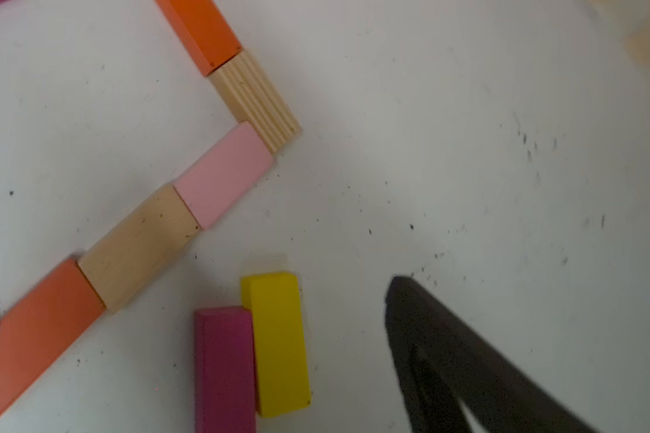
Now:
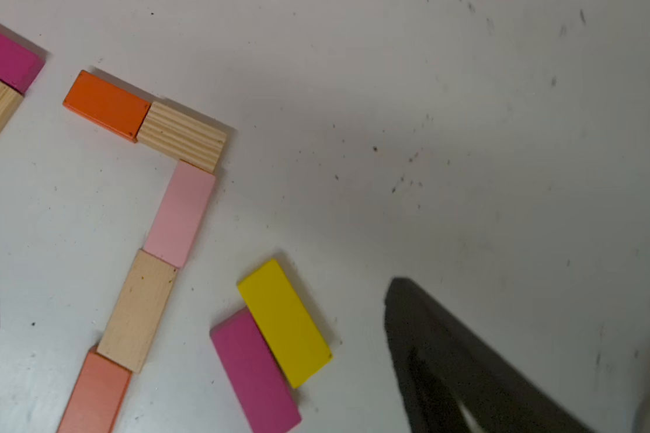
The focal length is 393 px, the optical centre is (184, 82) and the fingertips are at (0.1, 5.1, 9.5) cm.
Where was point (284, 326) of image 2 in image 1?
[277, 348]
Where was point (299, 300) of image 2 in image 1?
[300, 330]
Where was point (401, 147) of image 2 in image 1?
[432, 239]
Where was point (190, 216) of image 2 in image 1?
[234, 183]
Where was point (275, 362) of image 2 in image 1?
[255, 377]
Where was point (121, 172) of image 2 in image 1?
[177, 96]
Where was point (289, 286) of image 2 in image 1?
[297, 308]
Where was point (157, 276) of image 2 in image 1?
[177, 223]
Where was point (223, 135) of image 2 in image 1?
[295, 126]
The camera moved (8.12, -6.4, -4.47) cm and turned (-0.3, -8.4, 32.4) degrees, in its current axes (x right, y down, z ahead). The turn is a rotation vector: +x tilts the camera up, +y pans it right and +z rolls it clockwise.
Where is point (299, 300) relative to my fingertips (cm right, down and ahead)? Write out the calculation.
Match in image 1: (300, 330)
Lens distortion: small
With the camera's turn undone = (300, 330) rotated by (0.3, 8.4, -32.4) degrees = (490, 222)
Disparity in x = 490 - 299 = 191 px
Pixels from centre = 490 - 184 = 306 px
Depth = (focal length * move right - pixels from centre * move ahead) / disparity = (393 * 8.12 - 306 * (-4.47)) / 191 = (3191.16 - (-1367.82)) / 191 = 4558.98 / 191 = 23.9 cm
Right of the camera: about 7.0 cm
Down from the camera: about 12.4 cm
From the fingertips = (right, down, depth) - fingertips = (7.0, 12.4, 23.9) - (0.1, 5.1, 9.5) = (6.9, 7.3, 14.4) cm
Between the fingers? no
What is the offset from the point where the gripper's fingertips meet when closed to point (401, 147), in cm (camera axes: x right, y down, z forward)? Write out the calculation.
Match in image 1: (432, 239)
Lens distortion: small
With the camera's turn undone = (432, 239) rotated by (0.3, 8.4, -32.4) degrees = (572, 62)
Disparity in x = 572 - 401 = 171 px
Pixels from centre = 572 - 184 = 388 px
Depth = (focal length * move right - pixels from centre * move ahead) / disparity = (393 * 8.12 - 388 * (-4.47)) / 171 = (3191.16 - (-1734.36)) / 171 = 4925.52 / 171 = 28.8 cm
Right of the camera: about 15.9 cm
Down from the camera: about 4.4 cm
From the fingertips = (right, down, depth) - fingertips = (15.9, 4.4, 28.8) - (0.1, 5.1, 9.5) = (15.8, -0.7, 19.3) cm
Between the fingers? no
